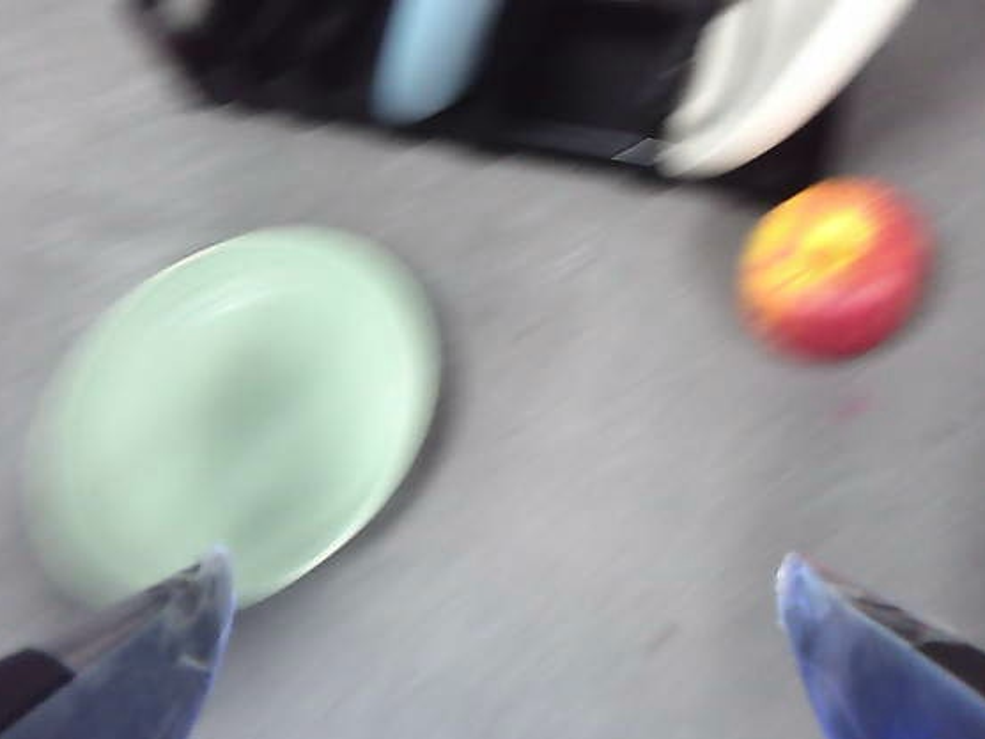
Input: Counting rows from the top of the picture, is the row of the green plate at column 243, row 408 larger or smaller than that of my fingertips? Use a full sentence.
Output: The row number is smaller for the green plate at column 243, row 408.
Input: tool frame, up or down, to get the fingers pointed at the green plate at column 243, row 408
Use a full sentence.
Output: To aim directly at the green plate at column 243, row 408, the end effector must shift, in its own frame, down.
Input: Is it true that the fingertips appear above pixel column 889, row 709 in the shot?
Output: Yes.
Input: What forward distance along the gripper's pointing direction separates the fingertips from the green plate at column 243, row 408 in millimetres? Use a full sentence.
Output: Only counting the approach direction, the green plate is forward of the fingertip plane by 294 millimetres.
